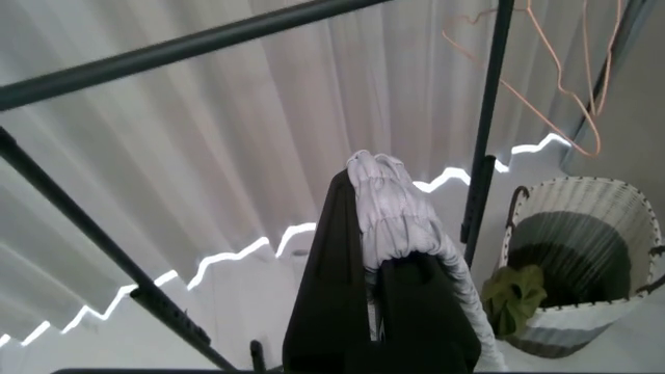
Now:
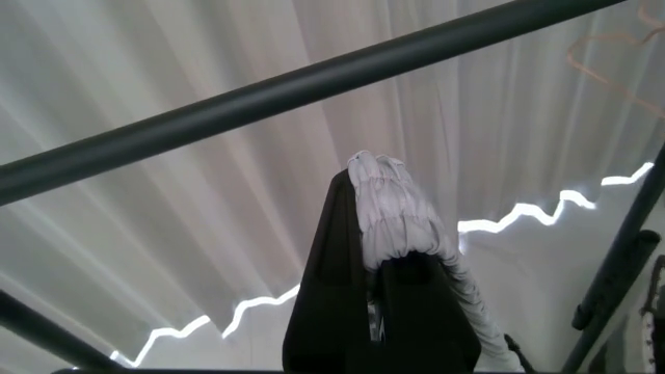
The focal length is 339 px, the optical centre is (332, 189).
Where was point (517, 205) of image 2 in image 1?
[447, 169]
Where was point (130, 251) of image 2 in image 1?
[101, 207]
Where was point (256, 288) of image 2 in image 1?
[218, 245]
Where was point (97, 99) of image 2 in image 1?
[71, 63]
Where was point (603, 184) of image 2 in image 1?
[513, 152]
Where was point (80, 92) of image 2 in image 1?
[56, 56]
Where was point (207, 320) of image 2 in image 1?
[174, 275]
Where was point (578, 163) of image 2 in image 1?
[492, 132]
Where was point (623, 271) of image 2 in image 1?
[480, 187]
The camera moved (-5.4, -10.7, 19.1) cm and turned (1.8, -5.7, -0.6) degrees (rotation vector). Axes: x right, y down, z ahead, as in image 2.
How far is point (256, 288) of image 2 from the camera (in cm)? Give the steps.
In image 1: (218, 245)
Lens distortion: small
With the camera's turn undone = (218, 245) rotated by (-1.8, 5.7, 0.6) degrees = (253, 253)
Parallax in y = 253 - 288 = -35 px
Pixels from centre = 253 - 189 = 64 px
Depth = (focal length · move down - pixels from centre · move ahead) / parallax = (339 · (-10.7) - 64 · 19.1) / (-35) = (-3627.3 - 1222.4) / (-35) = -4849.7 / (-35) = 138.6 cm
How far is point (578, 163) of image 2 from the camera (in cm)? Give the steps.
In image 1: (492, 132)
Lens distortion: small
With the camera's turn undone = (492, 132) rotated by (-1.8, 5.7, 0.6) degrees = (535, 142)
Parallax in x = 535 - 578 = -43 px
Pixels from centre = 535 - 332 = 203 px
Depth = (focal length · move right - pixels from centre · move ahead) / parallax = (339 · (-5.4) - 203 · 19.1) / (-43) = (-1830.6 - 3877.3) / (-43) = -5707.9 / (-43) = 132.7 cm
